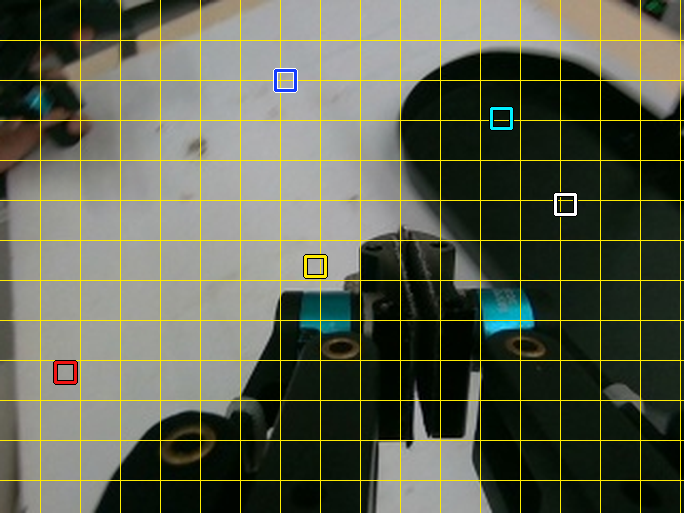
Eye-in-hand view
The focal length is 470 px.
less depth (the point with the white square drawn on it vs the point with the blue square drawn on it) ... The point with the white square drawn on it
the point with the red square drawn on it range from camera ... 30.8 centimeters
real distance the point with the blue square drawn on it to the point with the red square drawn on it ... 29.7 centimeters
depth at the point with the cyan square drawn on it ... 35.3 centimeters
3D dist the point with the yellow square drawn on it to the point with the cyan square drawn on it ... 18.4 centimeters
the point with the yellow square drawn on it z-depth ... 31.4 centimeters
